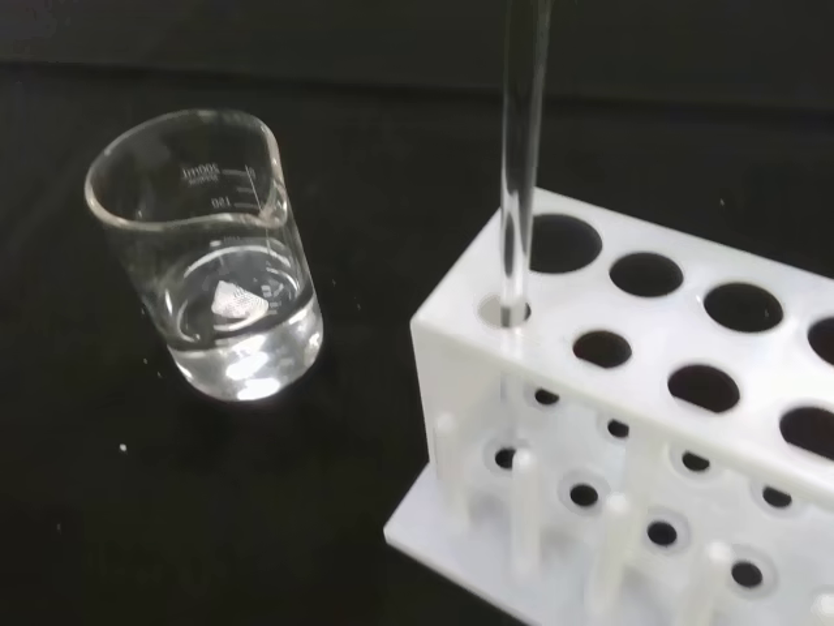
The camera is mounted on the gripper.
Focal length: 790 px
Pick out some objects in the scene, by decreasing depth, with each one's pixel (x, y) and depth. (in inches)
- glass beaker: [194, 206]; 12.9 in
- white test tube rack: [653, 445]; 8.4 in

